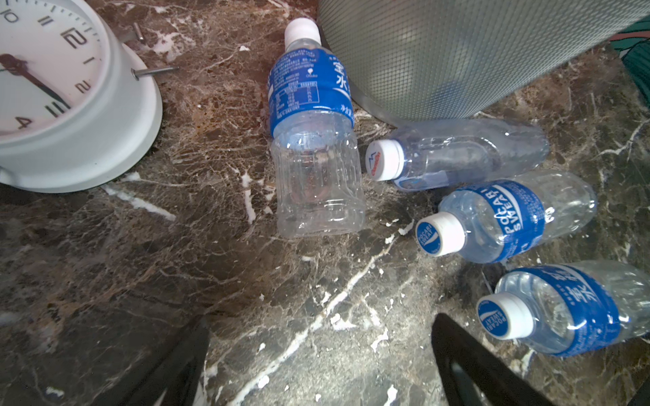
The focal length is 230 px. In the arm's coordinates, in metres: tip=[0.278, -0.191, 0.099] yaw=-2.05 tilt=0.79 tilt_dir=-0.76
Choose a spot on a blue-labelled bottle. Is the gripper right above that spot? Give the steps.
Blue-labelled bottle: at (572, 309)
Where the gripper would land: (285, 300)
Gap right in the picture ≈ 0.201 m
Gap up in the picture ≈ -0.007 m
Picture right, in the arm's axes = (cos(yaw), sin(yaw)) = (cos(-2.05), sin(-2.05)) = (-0.461, -0.887)
Picture up, in the arm's axes = (-sin(yaw), cos(yaw)) = (0.887, -0.461)
Move = gap right × picture right + gap up × picture up = 0.201 × (-0.461, -0.887) + (-0.007) × (0.887, -0.461) = (-0.099, -0.175) m
Goal = tip + move = (0.278, -0.191) + (-0.099, -0.175) = (0.179, -0.366) m
Length of the move = √((-0.099)² + (-0.175)²) = 0.201 m
Lined up (within 0.02 m)? 0.201 ≥ 0.02, so no
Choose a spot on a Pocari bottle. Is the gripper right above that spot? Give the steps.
Pocari bottle: at (321, 203)
Where the gripper would land: (285, 300)
Gap right in the picture ≈ 0.013 m
Gap up in the picture ≈ 0.059 m
Picture right, in the arm's axes = (cos(yaw), sin(yaw)) = (cos(-2.05), sin(-2.05)) = (-0.461, -0.887)
Picture up, in the arm's axes = (-sin(yaw), cos(yaw)) = (0.887, -0.461)
Move = gap right × picture right + gap up × picture up = 0.013 × (-0.461, -0.887) + 0.059 × (0.887, -0.461) = (0.046, -0.039) m
Goal = tip + move = (0.278, -0.191) + (0.046, -0.039) = (0.324, -0.230) m
Length of the move = √(0.046² + (-0.039)²) = 0.060 m
Lined up (within 0.02 m)? 0.060 ≥ 0.02, so no
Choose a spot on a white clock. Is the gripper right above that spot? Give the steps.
White clock: at (82, 116)
Where the gripper would land: (285, 300)
Gap right in the picture ≈ -0.120 m
Gap up in the picture ≈ 0.096 m
Picture right, in the arm's axes = (cos(yaw), sin(yaw)) = (cos(-2.05), sin(-2.05)) = (-0.461, -0.887)
Picture up, in the arm's axes = (-sin(yaw), cos(yaw)) = (0.887, -0.461)
Move = gap right × picture right + gap up × picture up = -0.120 × (-0.461, -0.887) + 0.096 × (0.887, -0.461) = (0.140, 0.062) m
Goal = tip + move = (0.278, -0.191) + (0.140, 0.062) = (0.418, -0.129) m
Length of the move = √(0.140² + 0.062²) = 0.153 m
Lined up (within 0.02 m)? 0.153 ≥ 0.02, so no
